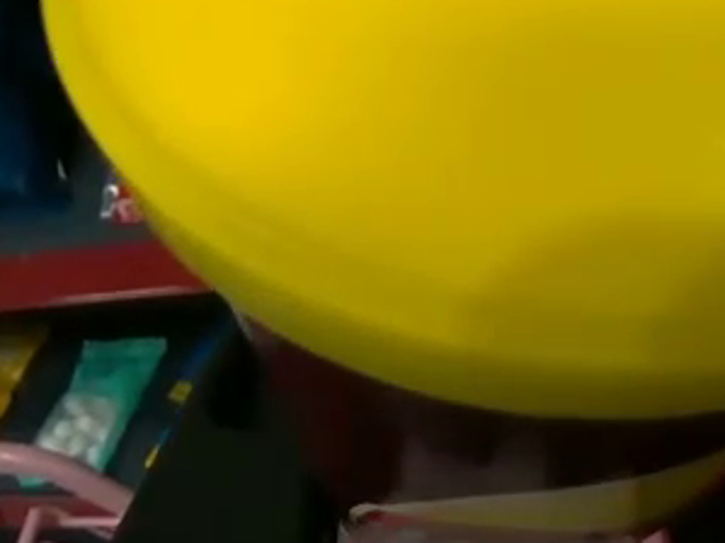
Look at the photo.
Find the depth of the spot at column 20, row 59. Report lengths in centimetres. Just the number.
62.4
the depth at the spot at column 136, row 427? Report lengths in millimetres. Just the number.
952
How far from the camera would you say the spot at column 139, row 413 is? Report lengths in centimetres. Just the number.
96.4
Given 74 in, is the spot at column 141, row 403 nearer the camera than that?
yep
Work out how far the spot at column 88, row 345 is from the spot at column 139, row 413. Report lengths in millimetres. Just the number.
149
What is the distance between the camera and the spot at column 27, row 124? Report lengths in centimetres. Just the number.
60.3
